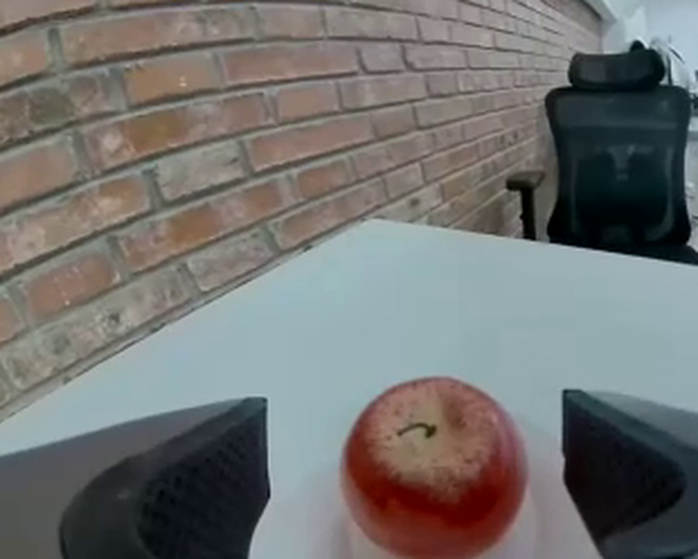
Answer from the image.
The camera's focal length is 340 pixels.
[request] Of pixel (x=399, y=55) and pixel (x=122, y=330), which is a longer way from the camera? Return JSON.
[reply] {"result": "pixel (x=399, y=55)"}
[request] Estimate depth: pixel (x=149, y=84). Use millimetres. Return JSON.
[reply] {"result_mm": 333}
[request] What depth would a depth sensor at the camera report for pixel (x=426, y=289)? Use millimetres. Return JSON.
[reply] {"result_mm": 355}
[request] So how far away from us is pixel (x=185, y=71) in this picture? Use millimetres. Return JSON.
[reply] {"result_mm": 353}
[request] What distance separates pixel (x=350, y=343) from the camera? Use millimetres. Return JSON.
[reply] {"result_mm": 315}
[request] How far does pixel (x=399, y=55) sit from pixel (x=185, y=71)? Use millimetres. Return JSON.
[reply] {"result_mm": 401}
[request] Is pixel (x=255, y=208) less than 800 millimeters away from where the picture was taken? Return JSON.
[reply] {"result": true}
